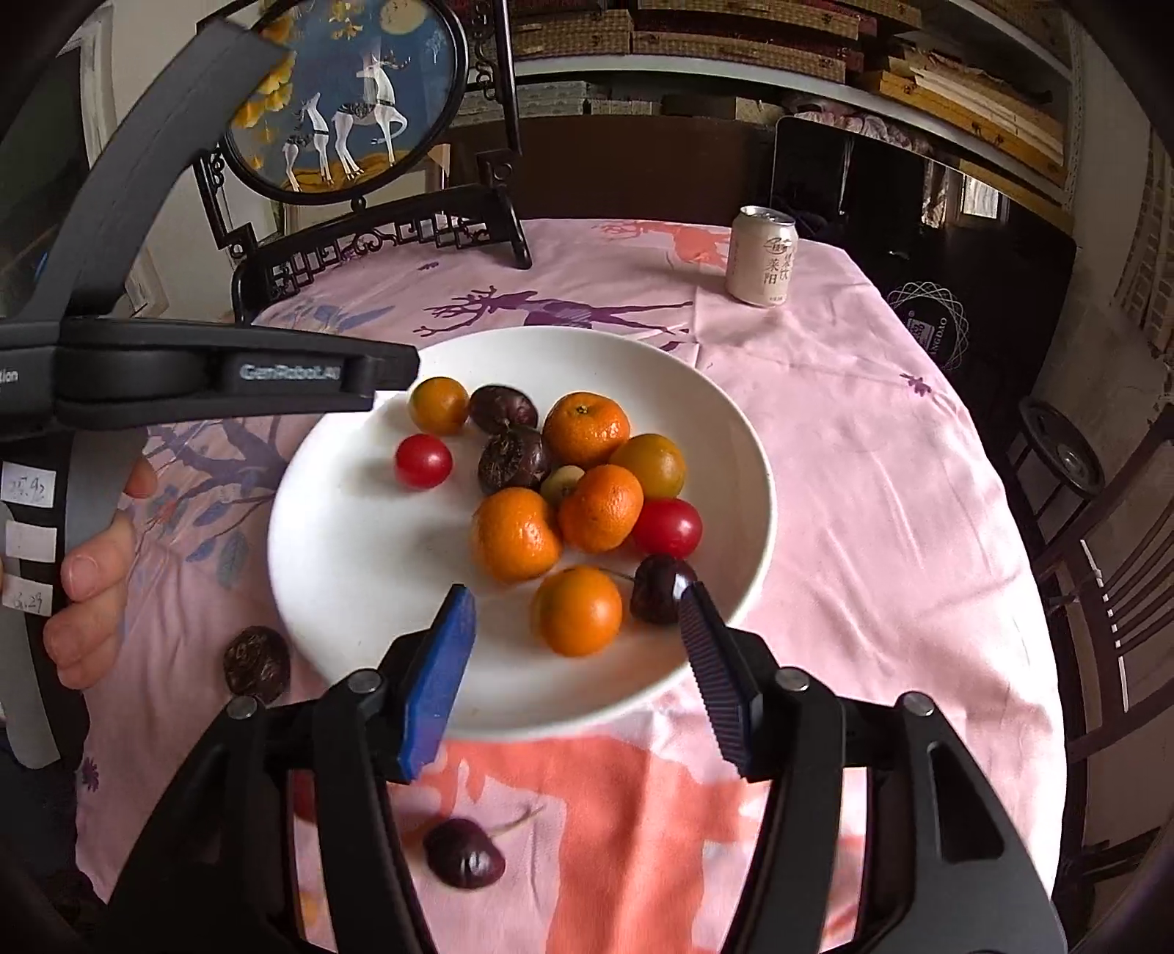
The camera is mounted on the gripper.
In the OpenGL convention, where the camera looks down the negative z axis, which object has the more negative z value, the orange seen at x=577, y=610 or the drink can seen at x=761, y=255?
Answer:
The drink can
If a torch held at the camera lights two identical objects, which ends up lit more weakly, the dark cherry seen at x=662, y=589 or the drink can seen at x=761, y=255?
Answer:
The drink can
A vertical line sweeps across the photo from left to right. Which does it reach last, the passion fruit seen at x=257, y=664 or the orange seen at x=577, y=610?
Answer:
The orange
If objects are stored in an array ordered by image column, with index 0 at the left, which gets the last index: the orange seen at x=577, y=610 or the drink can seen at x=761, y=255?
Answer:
The drink can
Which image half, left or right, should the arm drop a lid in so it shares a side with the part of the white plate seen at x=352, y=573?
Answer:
Left
